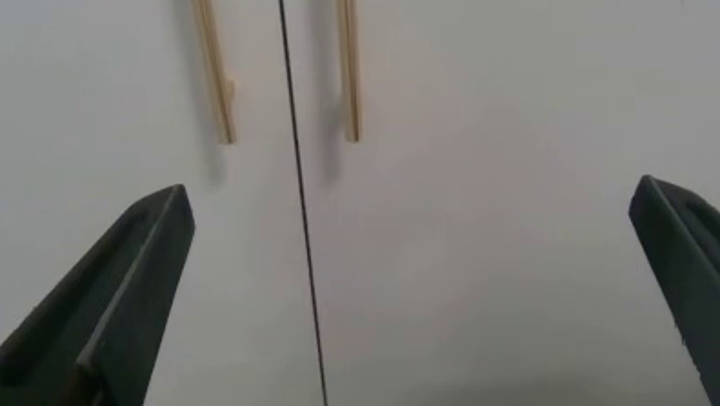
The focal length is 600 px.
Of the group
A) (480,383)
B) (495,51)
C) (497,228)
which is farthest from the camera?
(480,383)

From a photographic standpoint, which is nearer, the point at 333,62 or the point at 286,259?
the point at 333,62

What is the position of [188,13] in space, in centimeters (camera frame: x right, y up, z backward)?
(-10.0, 11.0, -35.2)

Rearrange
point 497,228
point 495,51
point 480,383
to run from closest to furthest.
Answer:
point 495,51 → point 497,228 → point 480,383

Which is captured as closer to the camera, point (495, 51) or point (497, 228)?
point (495, 51)

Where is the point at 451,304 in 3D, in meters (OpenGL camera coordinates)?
(0.077, -0.086, -0.496)

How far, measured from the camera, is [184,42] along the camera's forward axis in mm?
362

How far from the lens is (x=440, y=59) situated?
0.37 metres

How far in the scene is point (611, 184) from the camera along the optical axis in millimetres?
432

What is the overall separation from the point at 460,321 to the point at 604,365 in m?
0.15

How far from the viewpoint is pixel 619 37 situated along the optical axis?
36.9 centimetres

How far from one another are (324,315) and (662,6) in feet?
1.09

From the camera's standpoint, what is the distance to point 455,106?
39.2cm

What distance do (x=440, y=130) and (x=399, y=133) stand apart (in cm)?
2.8

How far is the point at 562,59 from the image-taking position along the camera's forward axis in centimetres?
37.6

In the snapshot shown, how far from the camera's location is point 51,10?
34.7 centimetres

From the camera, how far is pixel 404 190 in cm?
42.8

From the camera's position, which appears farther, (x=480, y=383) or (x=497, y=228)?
(x=480, y=383)

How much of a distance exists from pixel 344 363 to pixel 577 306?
0.691ft

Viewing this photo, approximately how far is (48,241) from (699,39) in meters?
0.47

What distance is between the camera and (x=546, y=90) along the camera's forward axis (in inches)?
15.24

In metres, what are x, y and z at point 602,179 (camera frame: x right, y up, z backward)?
(0.176, 0.017, -0.428)

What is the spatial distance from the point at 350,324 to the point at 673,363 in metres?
0.31
